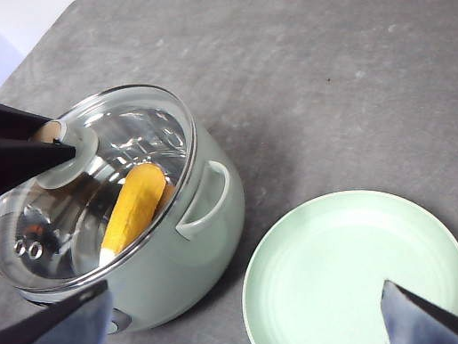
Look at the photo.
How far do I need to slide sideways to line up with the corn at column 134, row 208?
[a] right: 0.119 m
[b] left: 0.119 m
[b] left: 0.119 m
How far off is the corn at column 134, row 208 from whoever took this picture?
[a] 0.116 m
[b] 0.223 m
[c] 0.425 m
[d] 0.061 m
[c] 0.425 m
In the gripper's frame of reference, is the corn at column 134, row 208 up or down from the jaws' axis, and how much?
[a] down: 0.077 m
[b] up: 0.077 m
[a] down: 0.077 m
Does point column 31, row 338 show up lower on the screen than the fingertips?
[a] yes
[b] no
[a] yes
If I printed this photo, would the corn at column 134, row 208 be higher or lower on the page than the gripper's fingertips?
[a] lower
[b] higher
[b] higher
